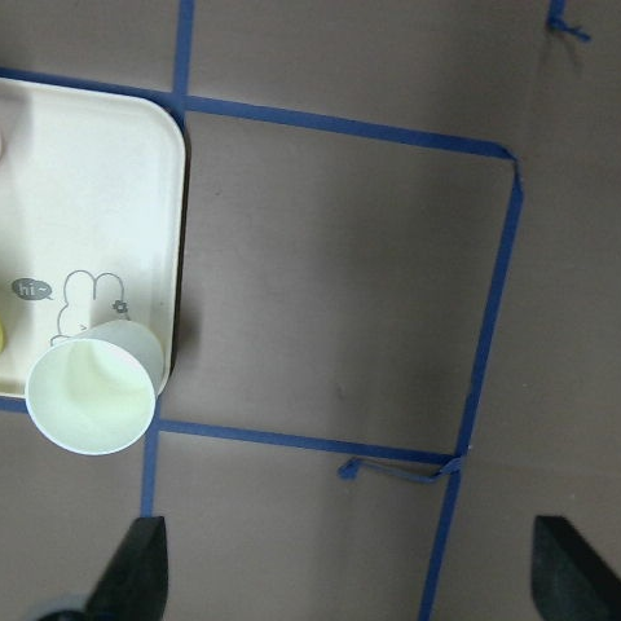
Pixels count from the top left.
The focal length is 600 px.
In the pointing direction, the distance still to close between the jaws and the white cup at x=93, y=387 is 277 mm.
In this image, the white cup at x=93, y=387 sits on the gripper's left.
